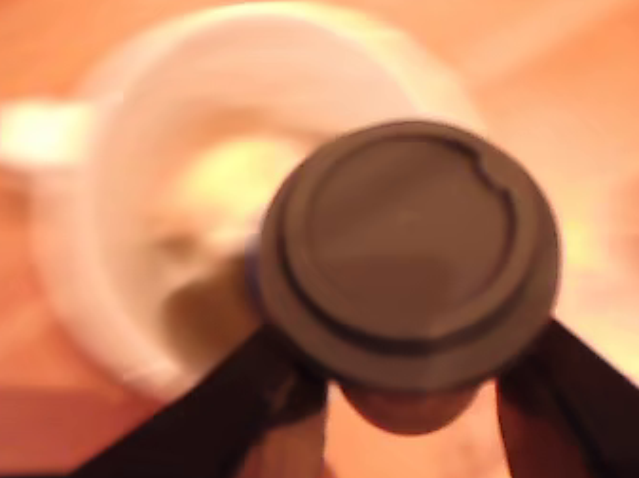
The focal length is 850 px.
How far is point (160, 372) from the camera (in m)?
0.17
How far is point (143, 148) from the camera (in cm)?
18.9
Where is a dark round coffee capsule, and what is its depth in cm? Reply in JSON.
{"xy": [410, 249], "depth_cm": 8.7}
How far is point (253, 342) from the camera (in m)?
0.11
